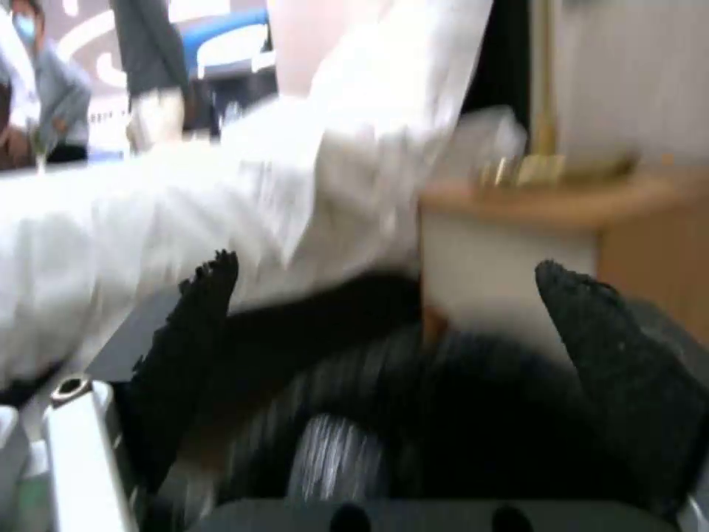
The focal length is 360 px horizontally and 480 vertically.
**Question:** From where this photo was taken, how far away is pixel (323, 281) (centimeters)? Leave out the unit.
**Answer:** 67.6

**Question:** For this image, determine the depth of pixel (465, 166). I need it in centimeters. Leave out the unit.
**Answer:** 83.8

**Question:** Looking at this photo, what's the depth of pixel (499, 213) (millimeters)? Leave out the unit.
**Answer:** 465

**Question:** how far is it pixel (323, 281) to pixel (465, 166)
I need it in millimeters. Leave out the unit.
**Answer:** 407

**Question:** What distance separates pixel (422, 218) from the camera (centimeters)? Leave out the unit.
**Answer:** 68.8

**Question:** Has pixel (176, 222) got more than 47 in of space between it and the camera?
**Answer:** no

